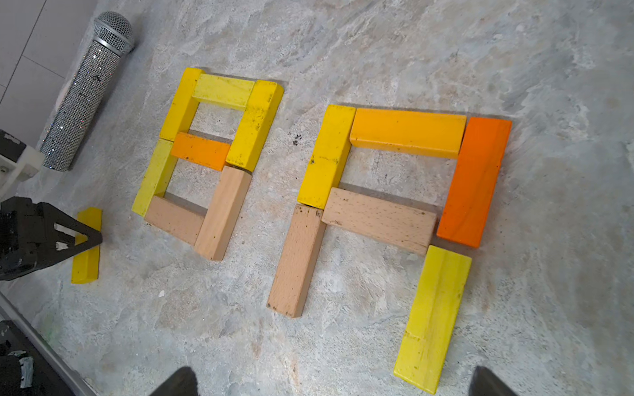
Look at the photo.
Prompt: Which is farther from the spot the photo was taken from, the glittery microphone at [93, 89] or the spot at pixel [94, 249]?
Response: the glittery microphone at [93, 89]

Prompt: What's the range from the camera to the spot at pixel [592, 340]?
Response: roughly 17.6 cm

Prompt: At what distance from the camera does the spot at pixel [564, 354] appear?
Response: roughly 18.0 cm

Prompt: how far is the glittery microphone at [93, 89] from the spot at pixel [557, 24] in real life
Response: roughly 57.7 cm

